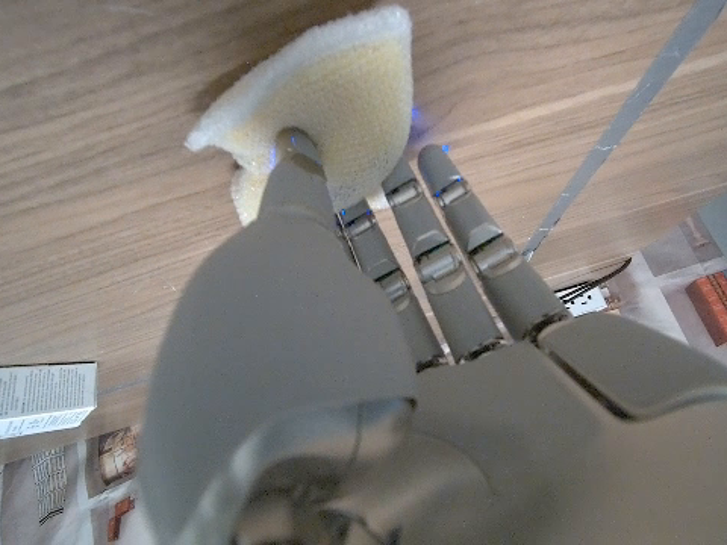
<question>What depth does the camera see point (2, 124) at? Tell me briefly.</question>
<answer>Approximately 11.6 centimeters.</answer>
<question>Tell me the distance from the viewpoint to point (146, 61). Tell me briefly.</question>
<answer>10.8 centimeters.</answer>
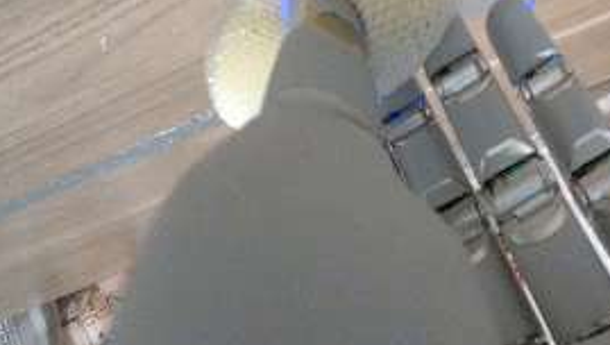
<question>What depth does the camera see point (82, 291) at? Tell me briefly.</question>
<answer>Approximately 75.9 centimeters.</answer>
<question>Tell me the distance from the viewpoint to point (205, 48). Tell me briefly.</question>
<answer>29.4 centimeters.</answer>
